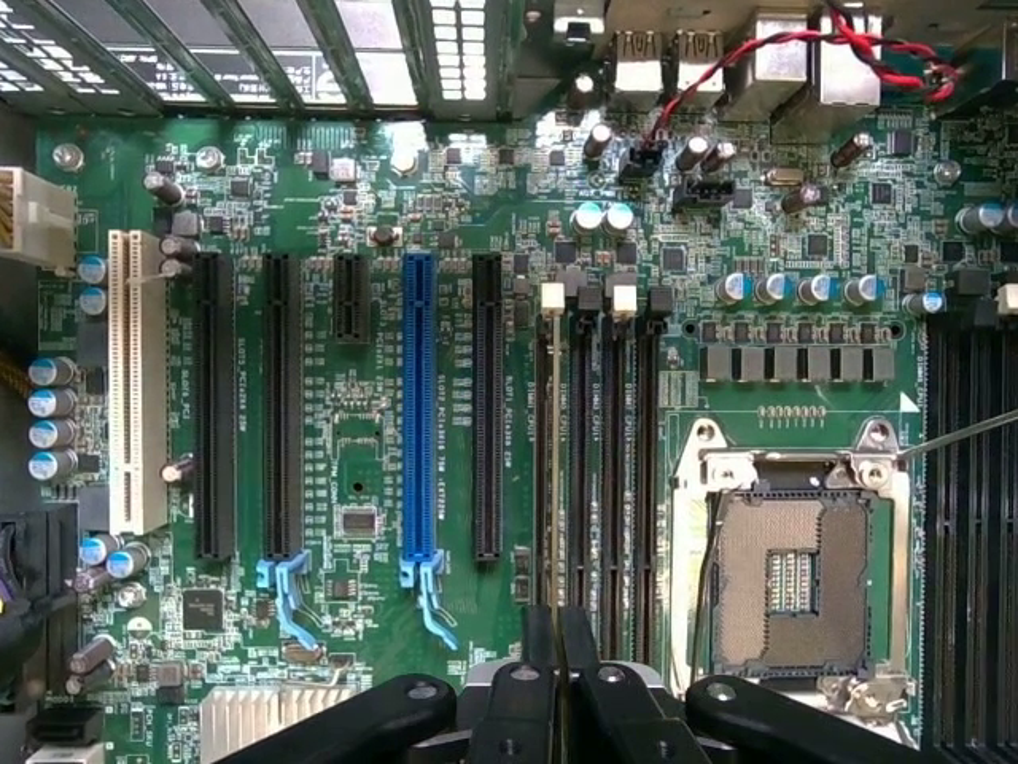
What's the grasp width for the CPU socket? Roughly is fine.
Answer: roughly 5 cm
